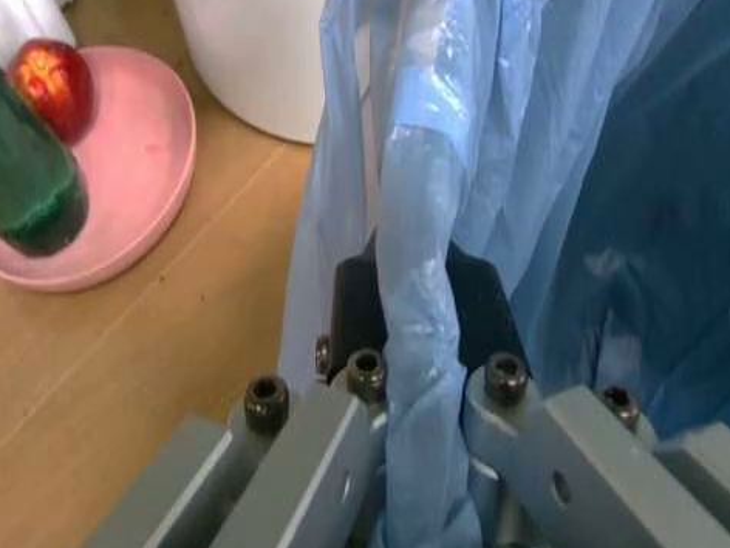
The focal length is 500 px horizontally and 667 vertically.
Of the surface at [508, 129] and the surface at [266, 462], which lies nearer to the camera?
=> The surface at [266, 462].
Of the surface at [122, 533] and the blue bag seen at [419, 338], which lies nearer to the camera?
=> The surface at [122, 533].
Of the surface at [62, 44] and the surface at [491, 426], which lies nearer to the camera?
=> The surface at [491, 426].
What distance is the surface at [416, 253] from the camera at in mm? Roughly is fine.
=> 91 mm.
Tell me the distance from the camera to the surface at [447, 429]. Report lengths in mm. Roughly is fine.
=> 90 mm.
